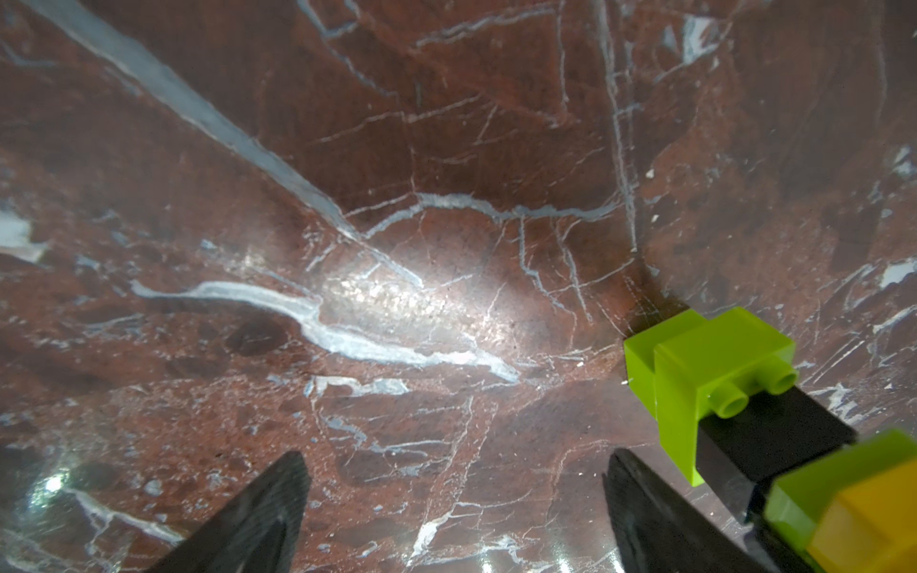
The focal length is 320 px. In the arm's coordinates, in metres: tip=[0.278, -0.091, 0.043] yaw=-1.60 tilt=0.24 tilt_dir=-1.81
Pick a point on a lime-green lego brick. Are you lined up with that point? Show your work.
Lime-green lego brick: pixel (804, 490)
Where the gripper would land: (436, 378)
Gap right in the picture ≈ 0.081 m
Gap up in the picture ≈ 0.010 m (measured parallel to the ground, though from here the point appears below the landing spot)
Picture right, in the arm's axes = (cos(yaw), sin(yaw)) = (cos(-1.60), sin(-1.60)) = (-0.029, -1.000)
Picture up, in the arm's axes = (-sin(yaw), cos(yaw)) = (1.000, -0.029)
Move = gap right × picture right + gap up × picture up = 0.081 × (-0.029, -1.000) + 0.010 × (1.000, -0.029) = (0.008, -0.081) m
New position = tip + move = (0.278, -0.091) + (0.008, -0.081) = (0.286, -0.172) m
Distance to move = √(0.008² + (-0.081)²) = 0.081 m
Lined up (within 0.02 m)? 0.081 ≥ 0.02, so no
